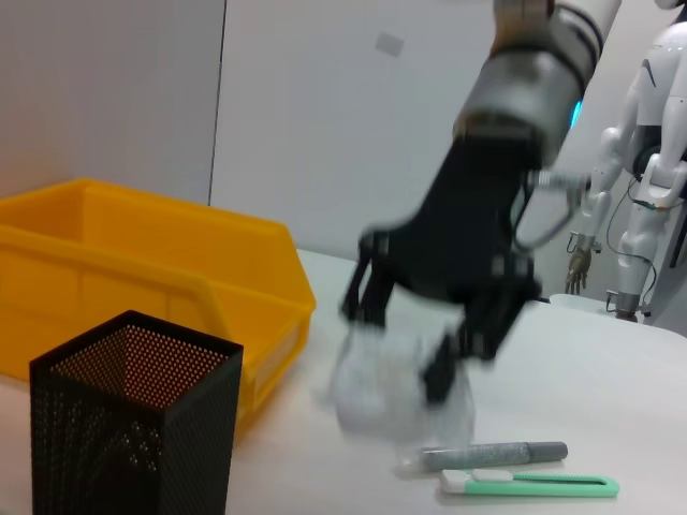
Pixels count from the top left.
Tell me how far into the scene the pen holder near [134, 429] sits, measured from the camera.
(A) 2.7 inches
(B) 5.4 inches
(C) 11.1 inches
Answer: C
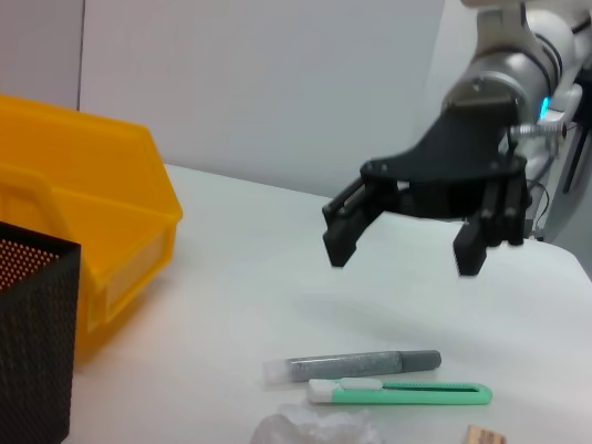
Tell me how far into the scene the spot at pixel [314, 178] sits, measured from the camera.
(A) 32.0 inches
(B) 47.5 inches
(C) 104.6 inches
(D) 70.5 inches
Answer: A
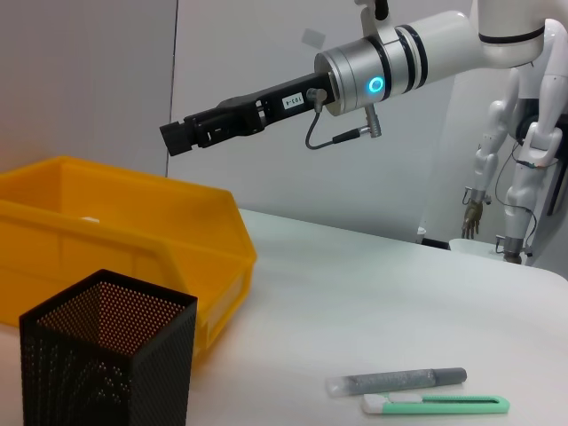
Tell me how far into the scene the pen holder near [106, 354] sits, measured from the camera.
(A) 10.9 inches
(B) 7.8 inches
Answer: A
